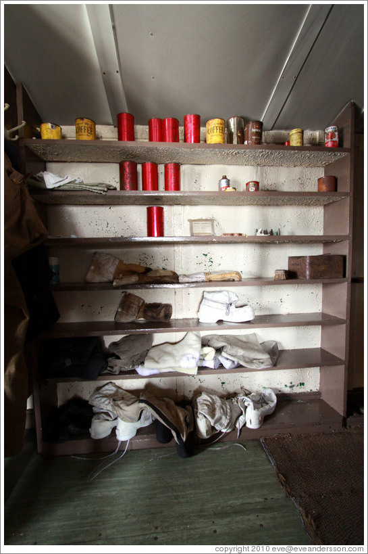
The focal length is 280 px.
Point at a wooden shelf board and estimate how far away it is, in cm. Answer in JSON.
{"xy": [184, 152], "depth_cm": 141.7}
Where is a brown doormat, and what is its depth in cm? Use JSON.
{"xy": [324, 481], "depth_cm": 127.5}
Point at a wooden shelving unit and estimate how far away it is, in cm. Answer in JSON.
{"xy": [330, 241], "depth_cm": 159.8}
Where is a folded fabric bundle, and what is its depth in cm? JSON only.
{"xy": [66, 183], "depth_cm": 132.9}
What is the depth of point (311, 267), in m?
1.50
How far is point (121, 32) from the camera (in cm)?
121.2
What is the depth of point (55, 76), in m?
1.34
